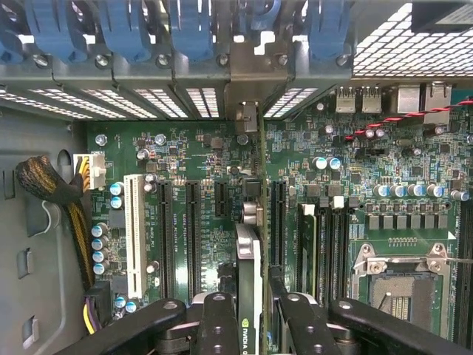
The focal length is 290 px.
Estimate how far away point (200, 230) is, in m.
0.213
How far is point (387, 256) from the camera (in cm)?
21.8
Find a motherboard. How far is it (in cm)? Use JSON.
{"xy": [363, 208], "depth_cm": 21.6}
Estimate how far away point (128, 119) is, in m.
0.199
